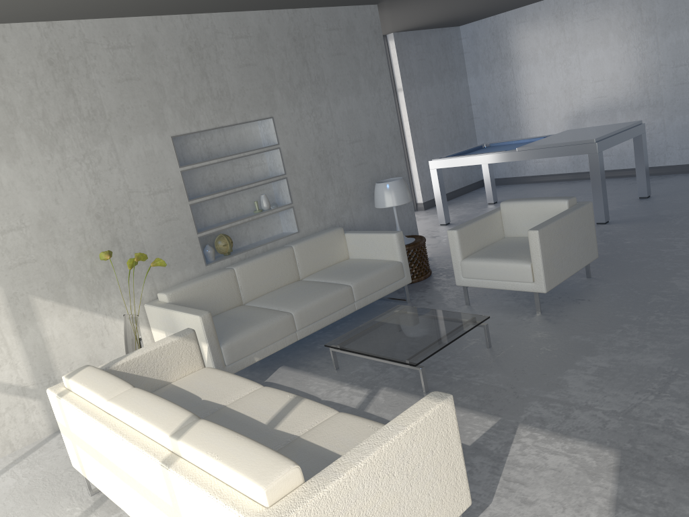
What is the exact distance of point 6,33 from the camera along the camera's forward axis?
141 inches

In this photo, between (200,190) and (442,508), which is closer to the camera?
(442,508)

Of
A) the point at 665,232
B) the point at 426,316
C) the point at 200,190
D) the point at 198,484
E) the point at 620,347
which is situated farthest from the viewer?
the point at 665,232

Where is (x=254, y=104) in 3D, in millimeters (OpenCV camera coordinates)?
(-723, -1229, 4768)

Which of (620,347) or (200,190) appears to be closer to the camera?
(620,347)

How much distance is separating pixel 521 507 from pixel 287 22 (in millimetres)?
4121

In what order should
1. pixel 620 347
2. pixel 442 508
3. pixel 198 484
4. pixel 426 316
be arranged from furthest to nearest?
pixel 426 316 > pixel 620 347 > pixel 442 508 > pixel 198 484

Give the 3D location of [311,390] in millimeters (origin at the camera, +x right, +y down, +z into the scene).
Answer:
(-200, 808, 3665)

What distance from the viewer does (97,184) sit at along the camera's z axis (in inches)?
156

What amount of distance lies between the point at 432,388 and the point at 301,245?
6.24 ft

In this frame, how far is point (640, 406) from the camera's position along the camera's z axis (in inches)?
109

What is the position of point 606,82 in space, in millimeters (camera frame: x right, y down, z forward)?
(3442, -2311, 7838)

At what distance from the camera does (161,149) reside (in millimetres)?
4260

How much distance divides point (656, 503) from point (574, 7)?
7.31 metres

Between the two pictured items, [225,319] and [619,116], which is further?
[619,116]

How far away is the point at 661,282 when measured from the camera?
4184mm

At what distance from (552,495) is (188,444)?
1.40 meters

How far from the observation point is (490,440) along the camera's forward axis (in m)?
2.76

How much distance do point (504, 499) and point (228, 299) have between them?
261 centimetres

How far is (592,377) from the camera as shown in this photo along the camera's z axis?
3121mm

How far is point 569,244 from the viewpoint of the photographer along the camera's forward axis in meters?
4.18

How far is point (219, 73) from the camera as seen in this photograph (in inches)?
179

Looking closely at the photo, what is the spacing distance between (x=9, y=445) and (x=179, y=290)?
1.38 meters
